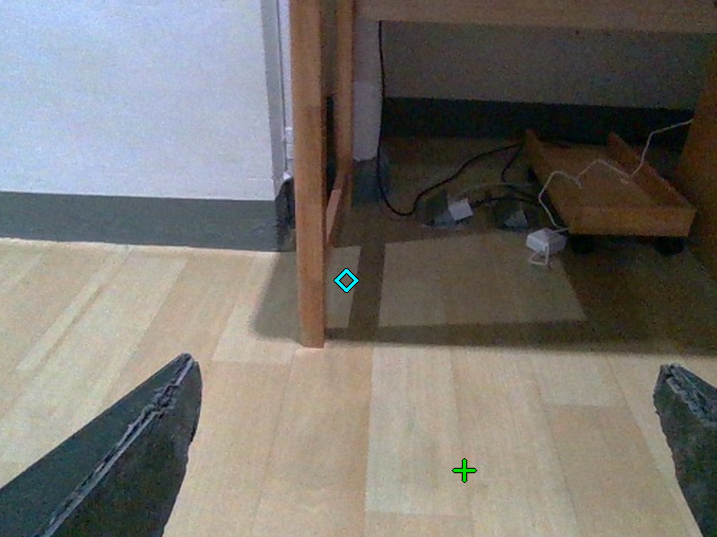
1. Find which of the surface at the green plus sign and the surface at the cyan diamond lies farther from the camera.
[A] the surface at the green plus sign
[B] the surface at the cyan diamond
B
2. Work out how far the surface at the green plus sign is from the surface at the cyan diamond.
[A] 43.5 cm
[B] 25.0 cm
A
